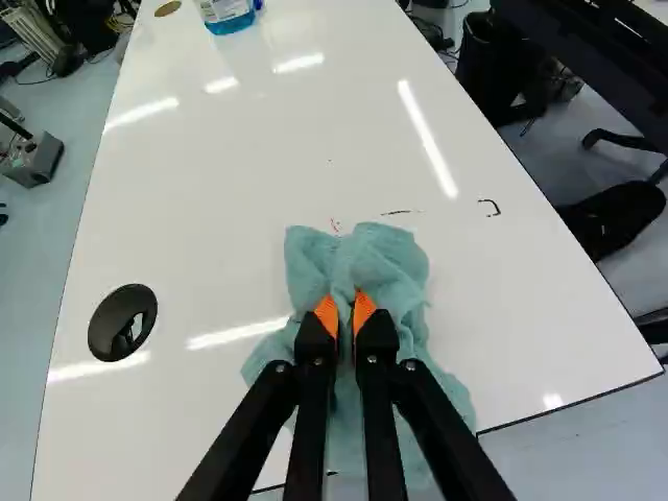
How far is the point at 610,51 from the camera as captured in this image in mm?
483

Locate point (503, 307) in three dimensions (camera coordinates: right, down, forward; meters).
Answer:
(0.152, 0.044, 0.236)

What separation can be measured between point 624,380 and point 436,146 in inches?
11.89

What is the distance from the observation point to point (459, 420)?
0.097 meters

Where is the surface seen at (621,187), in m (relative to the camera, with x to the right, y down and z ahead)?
(0.989, -0.263, 0.855)

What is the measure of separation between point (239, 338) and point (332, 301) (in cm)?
14.2

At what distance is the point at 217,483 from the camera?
0.256 ft

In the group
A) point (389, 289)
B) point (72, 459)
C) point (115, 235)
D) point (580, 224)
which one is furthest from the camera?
point (580, 224)

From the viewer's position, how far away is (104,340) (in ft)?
0.887

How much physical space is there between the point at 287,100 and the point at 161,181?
0.231 meters

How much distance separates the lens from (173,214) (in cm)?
33.6

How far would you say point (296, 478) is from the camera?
0.263 ft

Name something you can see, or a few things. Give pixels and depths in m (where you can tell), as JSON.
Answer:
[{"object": "round black cable port", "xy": [122, 323]}, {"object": "worktop", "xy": [198, 402], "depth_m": 0.237}, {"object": "green towel", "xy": [391, 276], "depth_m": 0.189}]

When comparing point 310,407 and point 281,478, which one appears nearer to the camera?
point 310,407

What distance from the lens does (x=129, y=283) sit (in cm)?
30.1

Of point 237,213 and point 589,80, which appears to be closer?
point 237,213

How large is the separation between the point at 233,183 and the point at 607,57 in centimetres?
79.8

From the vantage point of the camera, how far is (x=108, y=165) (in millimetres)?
396
